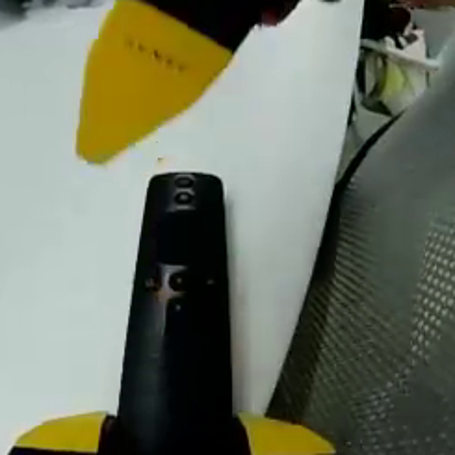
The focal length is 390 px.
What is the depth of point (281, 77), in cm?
31.3
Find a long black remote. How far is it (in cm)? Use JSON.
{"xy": [171, 429], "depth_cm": 10.4}
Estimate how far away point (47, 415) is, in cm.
12.6
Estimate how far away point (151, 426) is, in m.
0.105
